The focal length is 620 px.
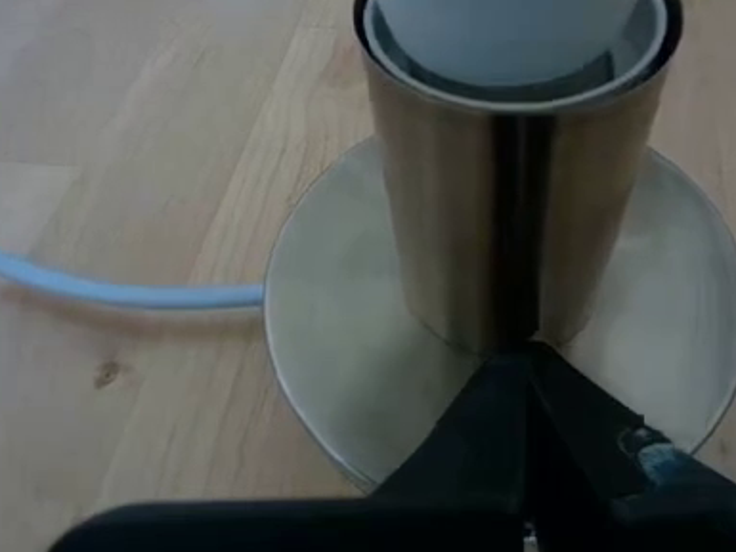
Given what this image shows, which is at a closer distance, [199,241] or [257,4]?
[199,241]

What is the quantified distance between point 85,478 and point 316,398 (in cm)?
4.9

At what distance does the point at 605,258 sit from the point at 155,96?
0.14 m

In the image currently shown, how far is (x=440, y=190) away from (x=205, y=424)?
0.08m

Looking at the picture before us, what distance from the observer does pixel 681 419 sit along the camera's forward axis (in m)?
0.11

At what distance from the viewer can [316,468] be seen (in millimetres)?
126

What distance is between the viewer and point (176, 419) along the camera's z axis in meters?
0.14

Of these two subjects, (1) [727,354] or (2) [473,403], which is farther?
(1) [727,354]

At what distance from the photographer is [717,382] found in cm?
11.7

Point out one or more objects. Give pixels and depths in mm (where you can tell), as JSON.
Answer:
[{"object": "round base plate", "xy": [689, 281], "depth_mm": 129}, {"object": "white cord", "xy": [21, 272]}]

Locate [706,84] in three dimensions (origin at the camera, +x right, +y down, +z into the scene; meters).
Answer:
(0.099, -0.057, 0.168)

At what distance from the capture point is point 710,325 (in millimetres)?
124

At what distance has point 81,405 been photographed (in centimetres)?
14.1

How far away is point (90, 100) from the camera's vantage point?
195 millimetres

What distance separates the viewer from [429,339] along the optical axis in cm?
12.2

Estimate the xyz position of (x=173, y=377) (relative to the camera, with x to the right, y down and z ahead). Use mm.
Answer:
(-41, 22, 142)

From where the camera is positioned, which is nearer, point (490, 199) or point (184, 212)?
point (490, 199)

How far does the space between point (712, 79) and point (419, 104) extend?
13.9 cm
